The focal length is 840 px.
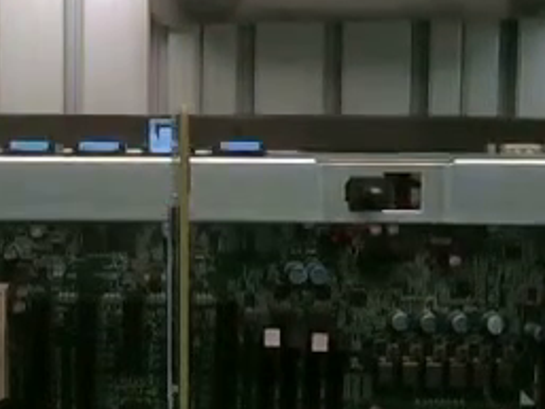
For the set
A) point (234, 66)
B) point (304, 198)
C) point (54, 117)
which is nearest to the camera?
point (304, 198)

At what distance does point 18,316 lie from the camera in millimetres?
363

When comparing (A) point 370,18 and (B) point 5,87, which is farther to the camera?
(A) point 370,18

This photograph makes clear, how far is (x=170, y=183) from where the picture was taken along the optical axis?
8.62 inches

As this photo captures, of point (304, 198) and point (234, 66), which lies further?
point (234, 66)

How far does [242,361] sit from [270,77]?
129 mm

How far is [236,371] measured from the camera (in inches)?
14.96

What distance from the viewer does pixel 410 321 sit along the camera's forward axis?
1.275ft

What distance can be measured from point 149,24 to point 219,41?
0.108 feet

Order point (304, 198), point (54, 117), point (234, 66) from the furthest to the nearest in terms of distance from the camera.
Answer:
point (234, 66), point (54, 117), point (304, 198)

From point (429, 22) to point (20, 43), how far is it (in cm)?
18.7

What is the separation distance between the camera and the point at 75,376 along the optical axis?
14.63 inches

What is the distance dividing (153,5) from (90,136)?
0.067 meters

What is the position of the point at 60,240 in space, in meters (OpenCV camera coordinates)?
(-0.095, 0.016, 0.367)

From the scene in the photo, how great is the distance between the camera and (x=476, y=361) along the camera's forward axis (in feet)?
1.289

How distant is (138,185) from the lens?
0.716 ft

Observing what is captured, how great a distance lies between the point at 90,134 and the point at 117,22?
5.4 cm

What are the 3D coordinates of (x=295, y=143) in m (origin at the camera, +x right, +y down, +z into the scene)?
(0.009, -0.027, 0.371)

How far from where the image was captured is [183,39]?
38.0cm

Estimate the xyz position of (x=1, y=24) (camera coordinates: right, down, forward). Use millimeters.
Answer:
(-123, -82, 365)

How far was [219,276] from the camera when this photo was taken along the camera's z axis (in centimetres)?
37.8

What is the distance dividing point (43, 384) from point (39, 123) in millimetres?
118

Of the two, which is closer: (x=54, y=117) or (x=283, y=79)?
(x=54, y=117)
